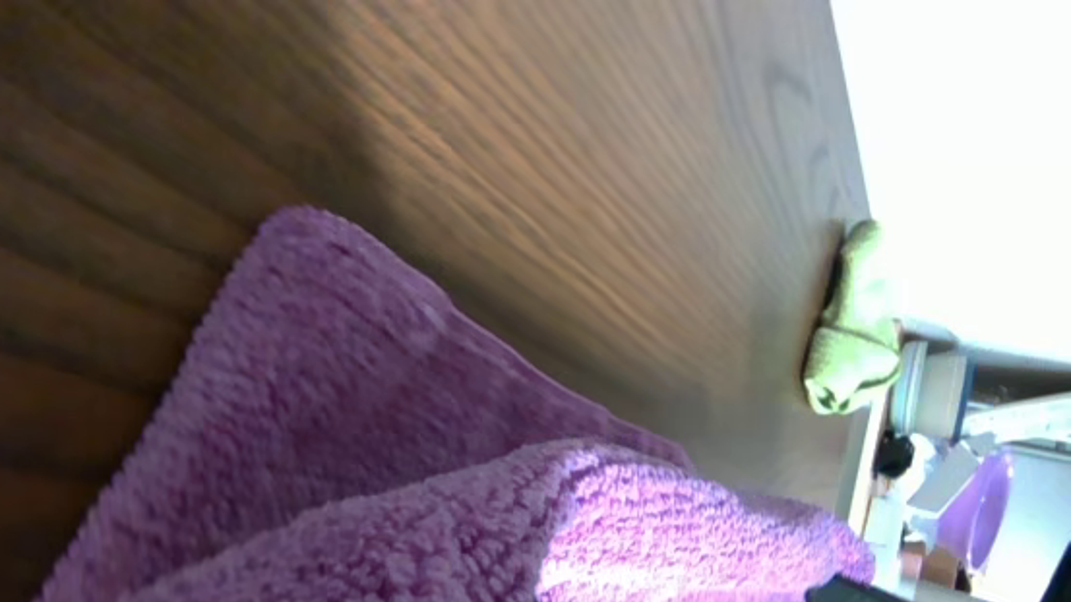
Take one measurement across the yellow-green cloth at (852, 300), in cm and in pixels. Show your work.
Real size ≈ 16.0 cm
Opposite edges: (852, 233), (852, 411)
Size in the image = 411 − 233 = 178 px
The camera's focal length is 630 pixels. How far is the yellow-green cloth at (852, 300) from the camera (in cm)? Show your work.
Distance = focal length × real size / size in the image = 630 × 16.0 / 178 = 56.6 cm
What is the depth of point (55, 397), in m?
0.093
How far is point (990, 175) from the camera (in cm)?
60.7
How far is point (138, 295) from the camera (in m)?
0.100
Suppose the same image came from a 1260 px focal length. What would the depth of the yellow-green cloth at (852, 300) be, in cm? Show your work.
Distance = focal length × real size / size in the image = 1260 × 16.0 / 178 = 113.3 cm
